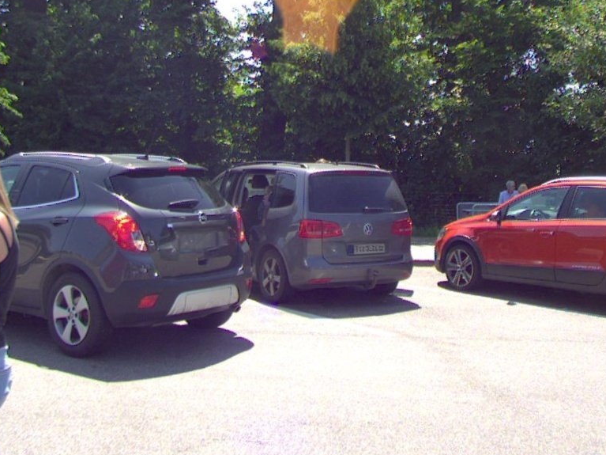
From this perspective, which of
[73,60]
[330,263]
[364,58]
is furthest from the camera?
[73,60]

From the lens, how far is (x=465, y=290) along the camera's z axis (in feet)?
34.0

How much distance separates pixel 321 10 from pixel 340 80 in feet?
5.44

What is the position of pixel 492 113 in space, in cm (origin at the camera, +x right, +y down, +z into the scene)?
(592, -346, 2486)

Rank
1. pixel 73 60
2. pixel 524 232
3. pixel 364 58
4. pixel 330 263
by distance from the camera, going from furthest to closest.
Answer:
pixel 73 60 → pixel 364 58 → pixel 524 232 → pixel 330 263

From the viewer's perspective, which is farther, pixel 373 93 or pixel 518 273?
pixel 373 93

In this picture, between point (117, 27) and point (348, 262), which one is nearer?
point (348, 262)

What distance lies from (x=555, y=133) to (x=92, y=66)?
15679 millimetres

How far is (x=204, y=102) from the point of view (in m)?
28.5

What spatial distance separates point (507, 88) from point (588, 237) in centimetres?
1745

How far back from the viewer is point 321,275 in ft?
28.9

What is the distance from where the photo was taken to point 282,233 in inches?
358

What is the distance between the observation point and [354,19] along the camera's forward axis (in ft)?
59.1

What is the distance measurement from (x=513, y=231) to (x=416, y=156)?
51.5ft

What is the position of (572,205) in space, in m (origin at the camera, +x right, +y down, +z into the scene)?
(3.11, -0.26, 9.31)

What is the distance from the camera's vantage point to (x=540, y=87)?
961 inches

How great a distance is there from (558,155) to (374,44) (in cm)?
849

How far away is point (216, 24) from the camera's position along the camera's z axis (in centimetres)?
2581

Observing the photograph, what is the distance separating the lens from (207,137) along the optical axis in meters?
30.4

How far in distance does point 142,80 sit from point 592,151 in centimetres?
1506

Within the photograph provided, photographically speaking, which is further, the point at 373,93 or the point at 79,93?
the point at 79,93

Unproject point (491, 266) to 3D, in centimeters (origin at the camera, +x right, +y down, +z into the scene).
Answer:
(239, 47, 1026)

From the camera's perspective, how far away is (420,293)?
32.7ft
